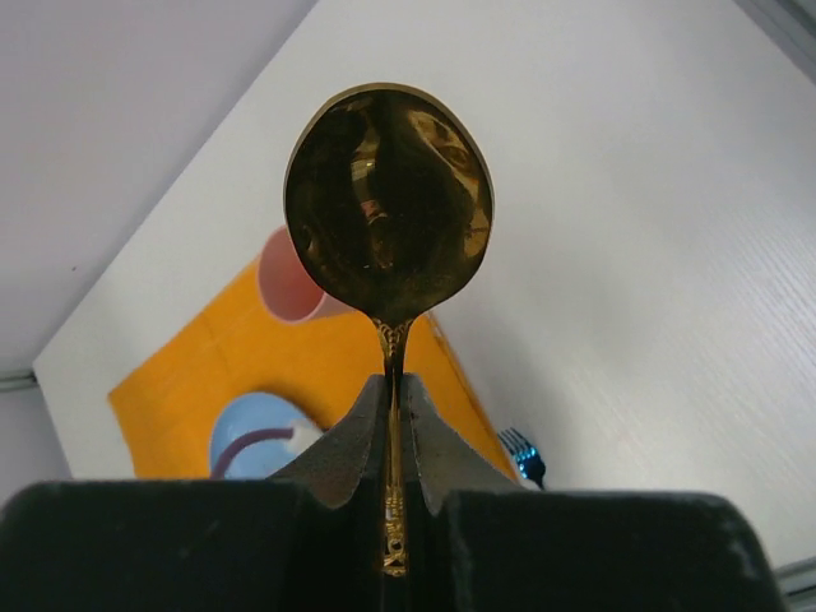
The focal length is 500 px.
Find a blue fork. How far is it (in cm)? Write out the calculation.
Location: (525, 453)
Edges: (508, 428), (542, 483)
Size in the image = √((542 - 508)² + (483 - 428)²) = 65 px
Real size ≈ 5.8 cm
Depth = focal length × real size / size in the image = 500 × 5.8 / 65 = 44.6 cm
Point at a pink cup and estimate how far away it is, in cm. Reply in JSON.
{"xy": [293, 298], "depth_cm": 46.5}
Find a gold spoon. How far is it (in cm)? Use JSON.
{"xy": [389, 194], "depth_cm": 11.3}
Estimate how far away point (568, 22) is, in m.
0.44
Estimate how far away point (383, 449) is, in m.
0.09
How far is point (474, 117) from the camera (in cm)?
48.3
